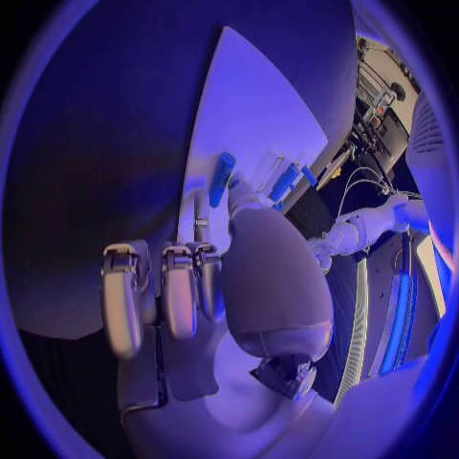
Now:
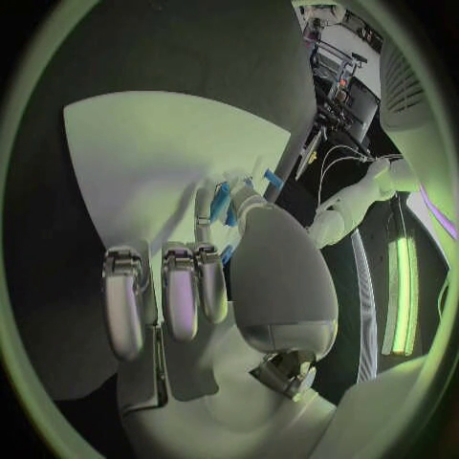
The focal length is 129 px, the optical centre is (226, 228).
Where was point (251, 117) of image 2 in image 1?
[310, 112]
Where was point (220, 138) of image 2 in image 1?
[289, 118]
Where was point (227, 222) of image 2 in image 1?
[270, 193]
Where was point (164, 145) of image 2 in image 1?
[261, 102]
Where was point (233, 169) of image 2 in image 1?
[286, 150]
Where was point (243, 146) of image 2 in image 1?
[298, 134]
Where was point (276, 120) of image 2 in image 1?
[323, 123]
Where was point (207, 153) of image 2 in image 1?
[278, 125]
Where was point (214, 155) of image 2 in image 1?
[281, 130]
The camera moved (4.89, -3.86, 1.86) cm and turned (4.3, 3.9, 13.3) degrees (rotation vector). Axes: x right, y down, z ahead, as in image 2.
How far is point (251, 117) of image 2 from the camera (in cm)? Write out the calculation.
In image 1: (310, 112)
Lens distortion: too large to triangulate
Depth ~ 13.7 cm
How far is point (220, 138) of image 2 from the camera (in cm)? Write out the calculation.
In image 1: (289, 118)
Lens distortion: too large to triangulate
Depth ~ 12.1 cm
